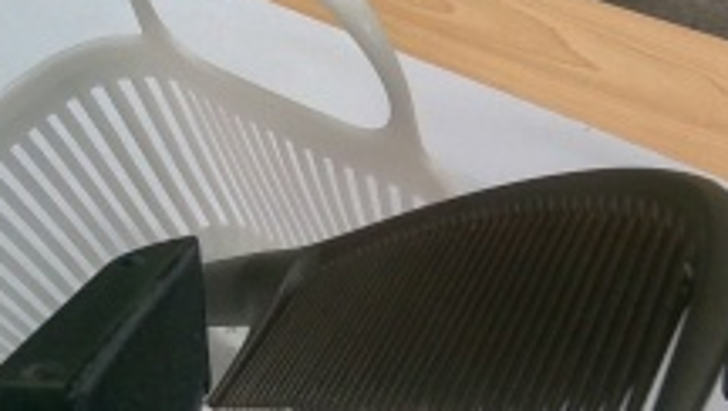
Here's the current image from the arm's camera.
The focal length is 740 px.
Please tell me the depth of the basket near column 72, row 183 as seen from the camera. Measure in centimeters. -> roughly 23.0 cm
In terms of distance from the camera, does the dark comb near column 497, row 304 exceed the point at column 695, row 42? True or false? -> false
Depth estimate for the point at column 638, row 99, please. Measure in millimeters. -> roughly 322 mm
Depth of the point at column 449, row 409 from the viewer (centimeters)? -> roughly 9.9 cm
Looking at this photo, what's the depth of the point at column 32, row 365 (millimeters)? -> roughly 68 mm
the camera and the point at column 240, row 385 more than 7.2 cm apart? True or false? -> true
